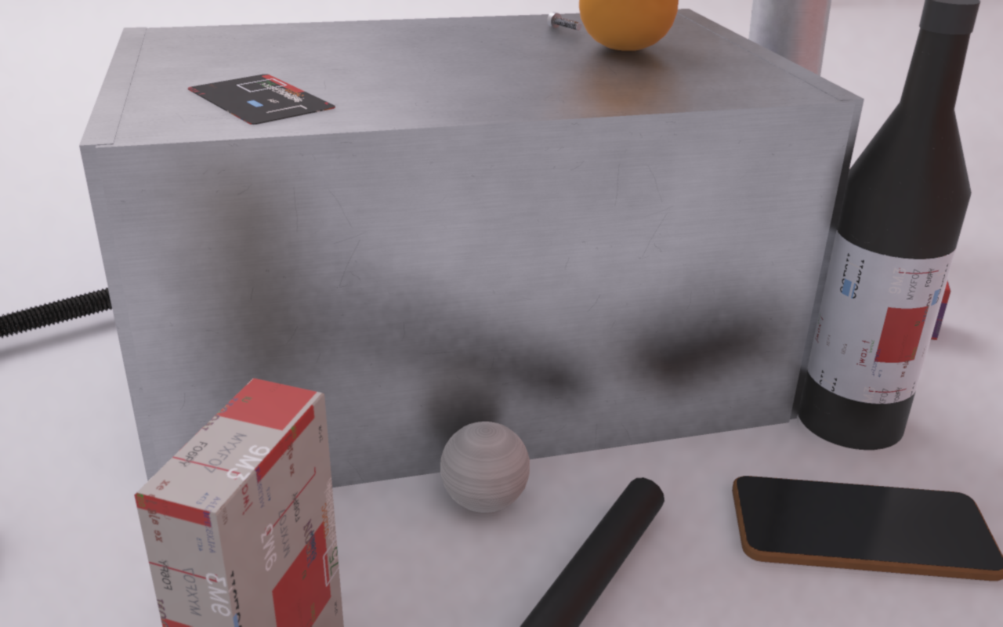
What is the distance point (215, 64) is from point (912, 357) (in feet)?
1.648

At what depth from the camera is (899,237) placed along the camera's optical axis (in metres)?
0.596

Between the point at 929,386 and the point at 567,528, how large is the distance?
0.339 meters

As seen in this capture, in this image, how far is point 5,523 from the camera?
1.939 feet

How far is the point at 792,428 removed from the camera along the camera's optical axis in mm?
696

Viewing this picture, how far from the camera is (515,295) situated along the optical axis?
1.939ft

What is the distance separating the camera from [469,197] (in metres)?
0.551

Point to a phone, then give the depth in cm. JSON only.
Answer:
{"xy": [865, 528], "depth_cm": 59.2}

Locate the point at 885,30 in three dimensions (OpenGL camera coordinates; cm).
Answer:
(73.6, 54.2, -183.0)

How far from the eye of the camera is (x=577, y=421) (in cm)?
65.1

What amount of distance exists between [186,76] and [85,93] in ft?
2.884

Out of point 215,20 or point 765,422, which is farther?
point 215,20

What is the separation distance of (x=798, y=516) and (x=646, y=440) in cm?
11.9

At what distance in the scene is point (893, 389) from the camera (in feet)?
2.134

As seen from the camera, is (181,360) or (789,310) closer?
(181,360)

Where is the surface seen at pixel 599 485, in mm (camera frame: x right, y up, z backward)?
(65, -114, -635)

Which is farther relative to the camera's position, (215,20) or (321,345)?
(215,20)

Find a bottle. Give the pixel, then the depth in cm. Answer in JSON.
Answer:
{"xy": [893, 248], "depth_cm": 60.1}

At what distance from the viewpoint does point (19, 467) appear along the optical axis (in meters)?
0.639
